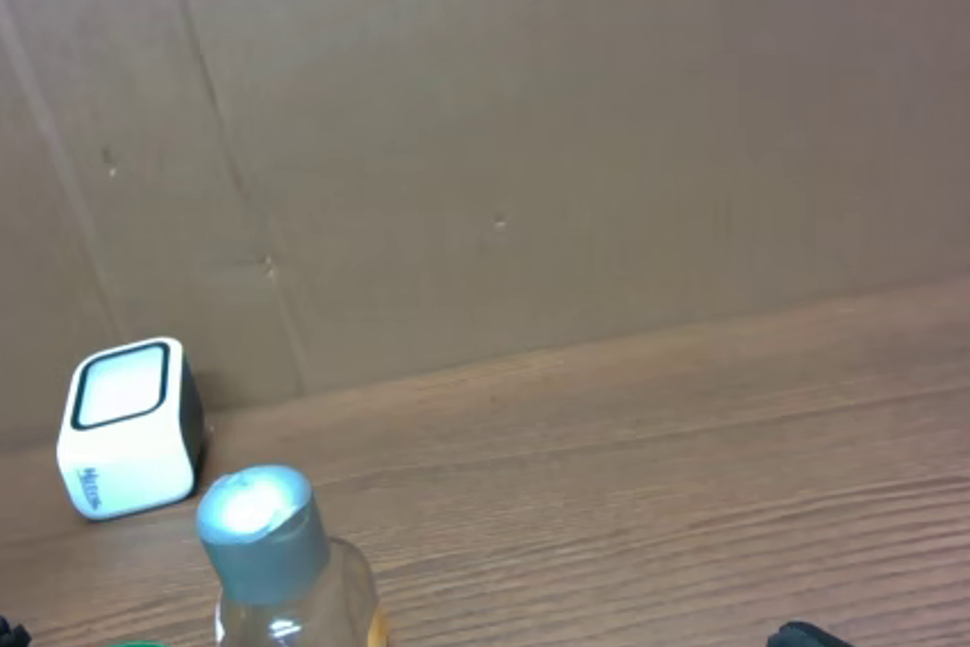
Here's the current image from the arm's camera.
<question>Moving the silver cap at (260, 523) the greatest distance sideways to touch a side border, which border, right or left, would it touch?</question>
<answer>Right.</answer>
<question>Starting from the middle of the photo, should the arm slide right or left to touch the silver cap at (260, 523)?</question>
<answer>Left.</answer>
